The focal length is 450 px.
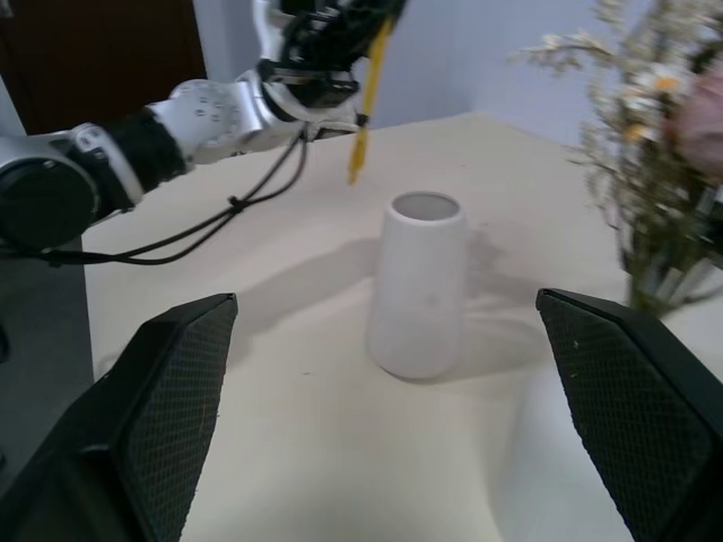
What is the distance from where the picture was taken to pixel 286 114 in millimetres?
352

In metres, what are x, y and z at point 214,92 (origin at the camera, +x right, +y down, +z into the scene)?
(-0.107, -0.137, 0.343)

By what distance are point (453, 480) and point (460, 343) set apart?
105 mm

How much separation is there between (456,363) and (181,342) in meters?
0.330

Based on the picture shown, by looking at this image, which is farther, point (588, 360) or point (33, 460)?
point (588, 360)

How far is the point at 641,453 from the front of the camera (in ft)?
0.220

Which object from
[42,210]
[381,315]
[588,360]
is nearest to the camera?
[588,360]

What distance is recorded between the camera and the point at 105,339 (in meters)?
0.388

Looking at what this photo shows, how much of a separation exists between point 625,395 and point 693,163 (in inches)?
5.17

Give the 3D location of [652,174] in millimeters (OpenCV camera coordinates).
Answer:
(119, -38, 176)

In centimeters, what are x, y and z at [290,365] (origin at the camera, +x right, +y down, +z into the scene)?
(-5.2, 8.0, 37.2)

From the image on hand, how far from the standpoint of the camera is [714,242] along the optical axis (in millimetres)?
167

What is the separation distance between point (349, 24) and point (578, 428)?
0.284 m

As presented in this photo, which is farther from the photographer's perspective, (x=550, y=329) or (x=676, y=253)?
(x=676, y=253)

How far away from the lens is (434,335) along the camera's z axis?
1.102 ft

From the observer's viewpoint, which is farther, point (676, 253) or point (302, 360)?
point (302, 360)

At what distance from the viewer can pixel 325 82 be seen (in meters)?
0.324

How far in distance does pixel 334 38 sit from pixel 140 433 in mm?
301

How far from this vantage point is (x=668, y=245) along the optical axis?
0.176 meters

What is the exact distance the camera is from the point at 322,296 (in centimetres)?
44.6

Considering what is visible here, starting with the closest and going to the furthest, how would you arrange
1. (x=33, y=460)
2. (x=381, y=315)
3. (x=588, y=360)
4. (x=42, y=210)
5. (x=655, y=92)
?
(x=33, y=460)
(x=588, y=360)
(x=655, y=92)
(x=42, y=210)
(x=381, y=315)

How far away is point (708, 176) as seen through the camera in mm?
158

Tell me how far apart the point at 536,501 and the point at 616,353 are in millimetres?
200
